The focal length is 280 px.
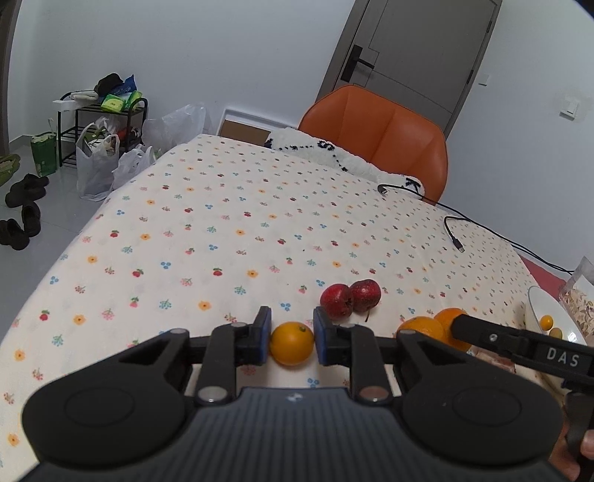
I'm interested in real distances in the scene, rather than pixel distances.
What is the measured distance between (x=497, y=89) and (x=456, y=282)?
5.087 feet

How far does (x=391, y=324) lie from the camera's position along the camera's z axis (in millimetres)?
204

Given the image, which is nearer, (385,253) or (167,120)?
(385,253)

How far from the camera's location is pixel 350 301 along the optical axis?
187 mm

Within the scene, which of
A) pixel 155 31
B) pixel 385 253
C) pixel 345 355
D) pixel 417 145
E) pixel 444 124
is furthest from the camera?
pixel 444 124

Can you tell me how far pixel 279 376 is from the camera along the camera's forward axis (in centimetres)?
14.2

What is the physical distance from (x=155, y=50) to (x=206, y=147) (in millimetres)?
1489

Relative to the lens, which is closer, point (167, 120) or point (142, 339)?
point (142, 339)

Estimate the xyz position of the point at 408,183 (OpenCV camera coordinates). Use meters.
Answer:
(0.322, -0.185, 0.726)

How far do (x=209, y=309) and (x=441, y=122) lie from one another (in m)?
1.843

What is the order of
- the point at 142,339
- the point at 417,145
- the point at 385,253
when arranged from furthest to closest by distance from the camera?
the point at 417,145, the point at 385,253, the point at 142,339

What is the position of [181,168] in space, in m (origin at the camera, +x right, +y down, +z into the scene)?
(-0.129, -0.092, 0.289)

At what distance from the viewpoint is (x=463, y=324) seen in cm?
16.2

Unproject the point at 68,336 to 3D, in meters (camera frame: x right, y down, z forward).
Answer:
(-0.126, 0.049, 0.109)

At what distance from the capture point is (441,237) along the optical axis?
1.262 feet

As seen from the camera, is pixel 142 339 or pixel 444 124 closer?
pixel 142 339

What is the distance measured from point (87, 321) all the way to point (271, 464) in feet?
0.468

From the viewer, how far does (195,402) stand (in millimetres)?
57

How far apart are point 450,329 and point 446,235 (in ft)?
0.881

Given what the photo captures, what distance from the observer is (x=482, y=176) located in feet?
3.864

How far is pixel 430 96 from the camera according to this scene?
1370mm

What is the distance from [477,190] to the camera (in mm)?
1207

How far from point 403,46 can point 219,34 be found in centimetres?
104.5
